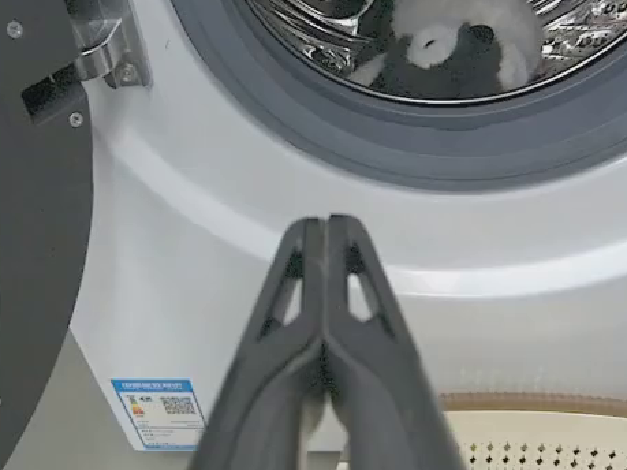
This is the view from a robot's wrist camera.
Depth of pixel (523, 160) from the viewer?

about 41.0 cm

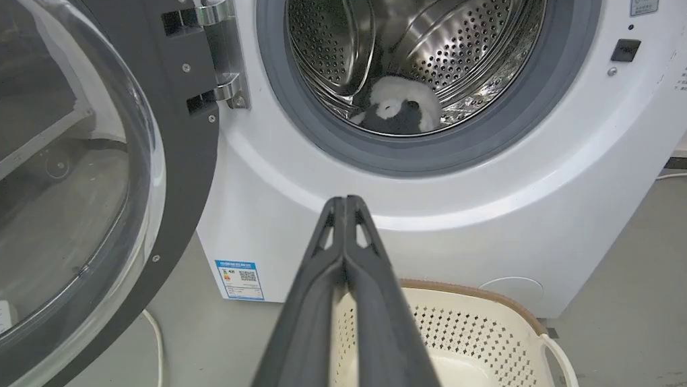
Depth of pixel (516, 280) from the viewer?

about 51.5 cm

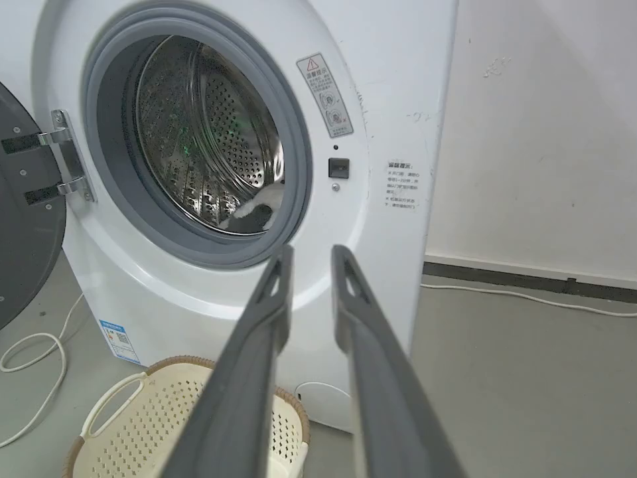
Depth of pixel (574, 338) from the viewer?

about 74.0 cm

